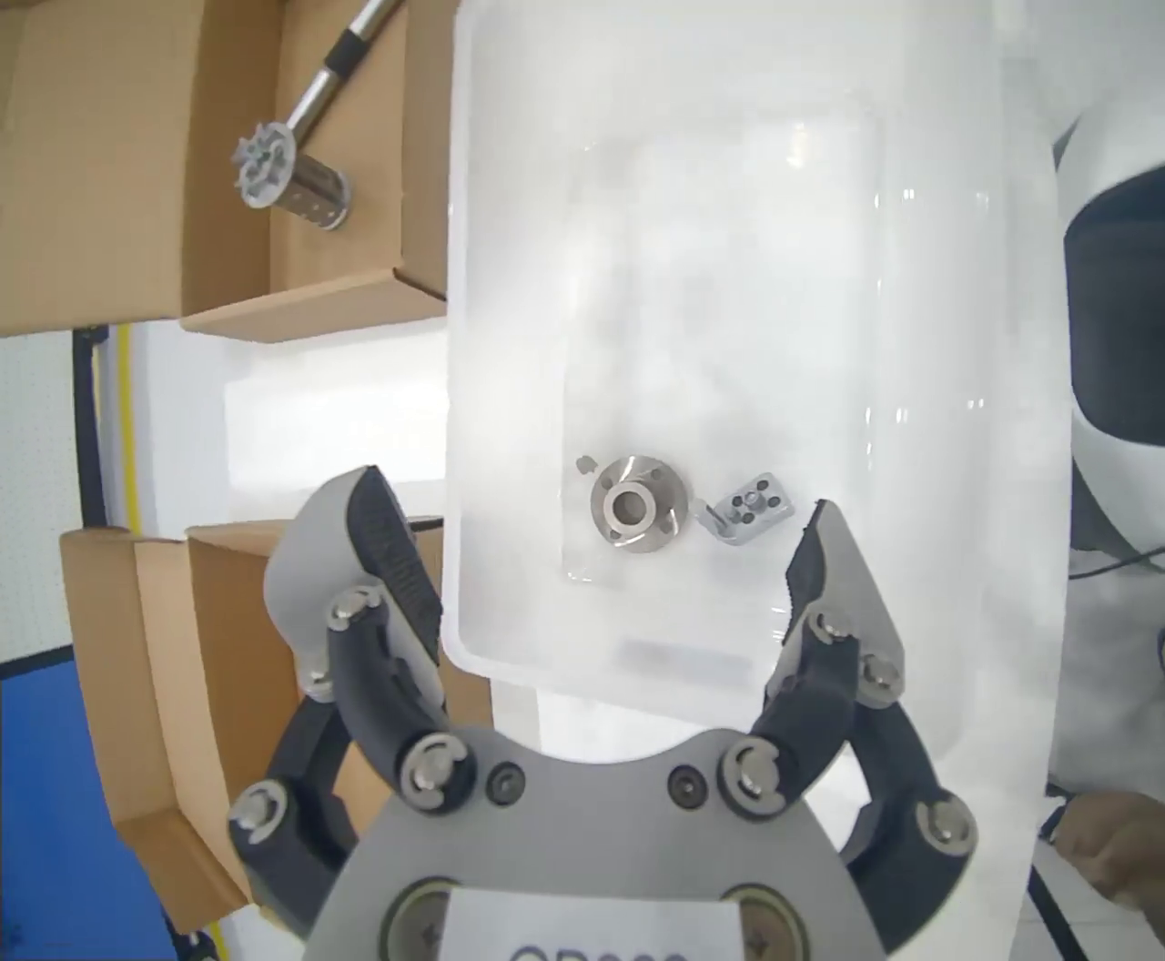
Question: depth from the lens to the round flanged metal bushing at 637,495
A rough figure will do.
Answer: It's 24 cm away.

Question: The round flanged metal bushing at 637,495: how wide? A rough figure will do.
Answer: Best guess: 5 cm.

